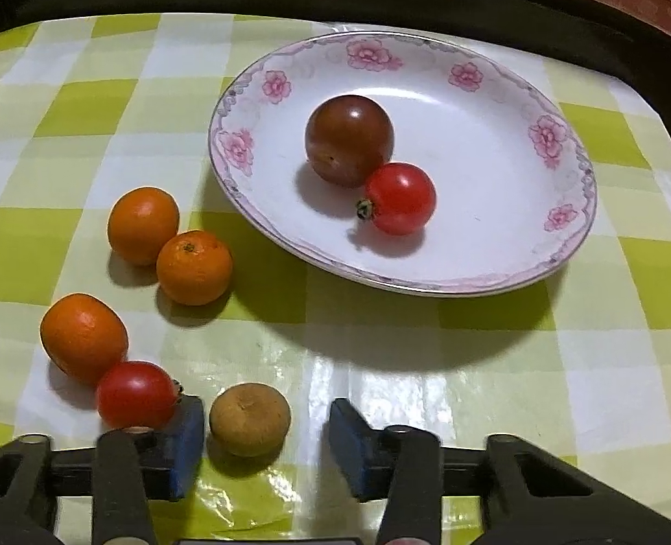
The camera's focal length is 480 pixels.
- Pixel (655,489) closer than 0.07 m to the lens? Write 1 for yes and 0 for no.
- 0
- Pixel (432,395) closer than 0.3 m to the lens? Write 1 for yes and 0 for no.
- 1
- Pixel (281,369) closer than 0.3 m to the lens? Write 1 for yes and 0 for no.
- 1
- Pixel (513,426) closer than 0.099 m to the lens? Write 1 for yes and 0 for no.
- 0
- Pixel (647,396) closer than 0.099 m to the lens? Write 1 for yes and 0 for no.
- 0
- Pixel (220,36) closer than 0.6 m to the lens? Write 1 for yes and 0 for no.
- 1
